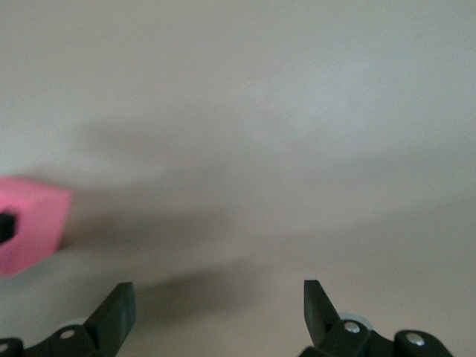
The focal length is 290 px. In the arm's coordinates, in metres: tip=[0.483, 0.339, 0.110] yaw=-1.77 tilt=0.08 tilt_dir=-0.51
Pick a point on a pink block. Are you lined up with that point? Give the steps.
Pink block: pixel (39, 206)
Going straight down, the gripper lands at: (224, 235)
Offset right in the picture ~ -0.149 m
Offset up in the picture ~ 0.037 m
Picture right, in the arm's axes = (cos(yaw), sin(yaw)) = (cos(-1.77), sin(-1.77)) = (-0.198, -0.980)
Picture up, in the arm's axes = (-sin(yaw), cos(yaw)) = (0.980, -0.198)
Move = offset right * picture right + offset up * picture up = -0.149 * (-0.198, -0.980) + 0.037 * (0.980, -0.198) = (0.066, 0.139) m
Target = tip + move = (0.483, 0.339) + (0.066, 0.139) = (0.549, 0.478) m
Distance to move = sqrt(0.066**2 + 0.139**2) = 0.154 m
Lined up (within 0.02 m)? 0.154 >= 0.02, so no
